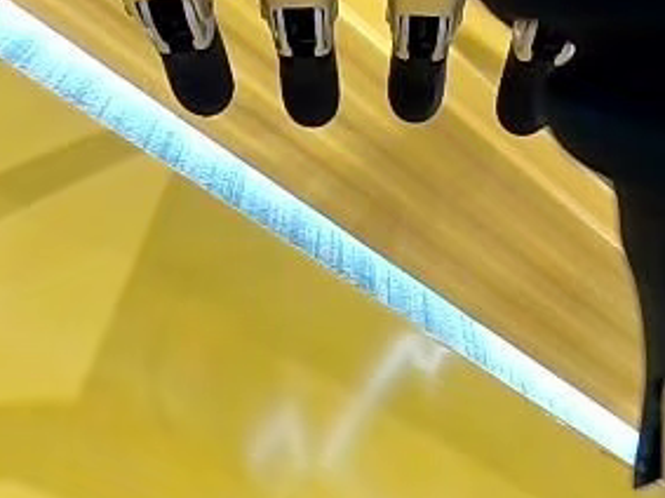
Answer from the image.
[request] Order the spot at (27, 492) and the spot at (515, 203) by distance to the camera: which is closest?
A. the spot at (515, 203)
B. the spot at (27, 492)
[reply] A
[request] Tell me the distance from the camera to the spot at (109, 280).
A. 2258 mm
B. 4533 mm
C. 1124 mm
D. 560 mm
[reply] D
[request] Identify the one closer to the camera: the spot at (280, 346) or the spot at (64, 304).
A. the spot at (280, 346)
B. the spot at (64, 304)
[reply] B
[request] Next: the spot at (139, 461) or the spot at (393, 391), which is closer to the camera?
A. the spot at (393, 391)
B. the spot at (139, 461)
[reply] B
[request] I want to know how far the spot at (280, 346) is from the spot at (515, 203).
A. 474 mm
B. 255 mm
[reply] A
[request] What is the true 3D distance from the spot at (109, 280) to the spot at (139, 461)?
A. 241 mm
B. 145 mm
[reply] B
